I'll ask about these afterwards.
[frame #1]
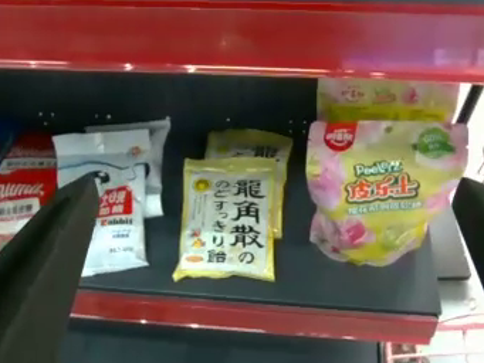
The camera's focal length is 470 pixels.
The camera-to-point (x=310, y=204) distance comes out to 67 centimeters.
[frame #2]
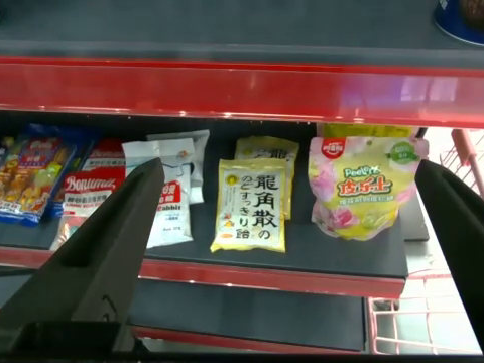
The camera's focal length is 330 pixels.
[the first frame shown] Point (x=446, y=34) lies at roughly 25 centimeters from the camera.
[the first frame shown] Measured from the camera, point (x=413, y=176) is 51 centimeters away.
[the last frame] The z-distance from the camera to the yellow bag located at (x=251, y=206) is 61 centimeters.
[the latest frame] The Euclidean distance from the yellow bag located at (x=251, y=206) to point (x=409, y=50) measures 43 centimeters.
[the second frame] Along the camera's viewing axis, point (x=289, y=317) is 90 centimeters out.
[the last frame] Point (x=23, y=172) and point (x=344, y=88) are 71 centimeters apart.
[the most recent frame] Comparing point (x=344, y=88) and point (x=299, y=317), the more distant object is point (x=299, y=317).
